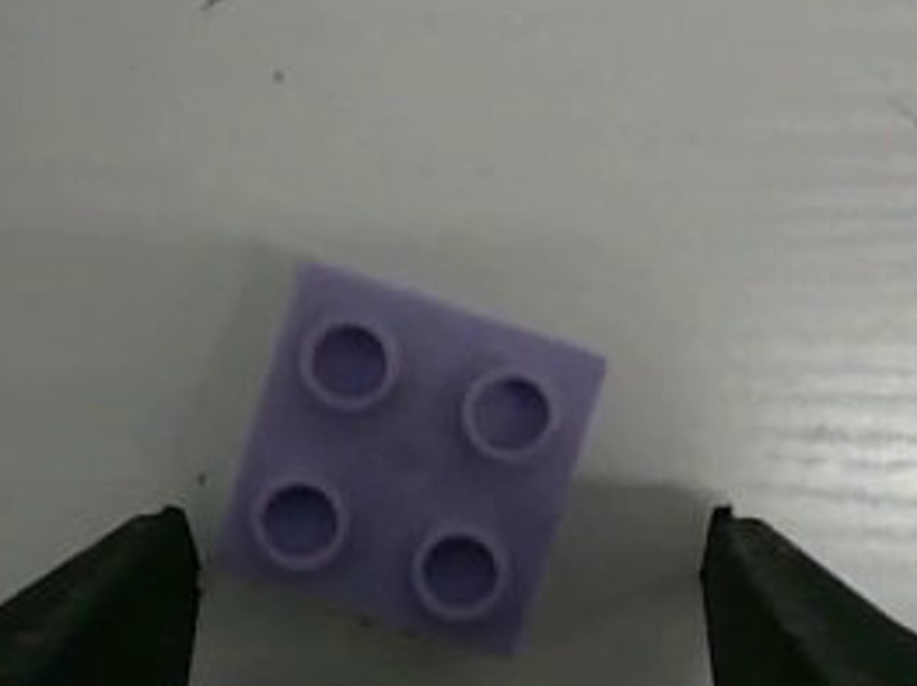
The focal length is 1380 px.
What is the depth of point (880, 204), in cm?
14.9
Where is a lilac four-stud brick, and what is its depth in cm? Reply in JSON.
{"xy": [414, 456], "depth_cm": 13.5}
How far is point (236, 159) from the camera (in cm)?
14.9
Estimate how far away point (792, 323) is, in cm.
15.0
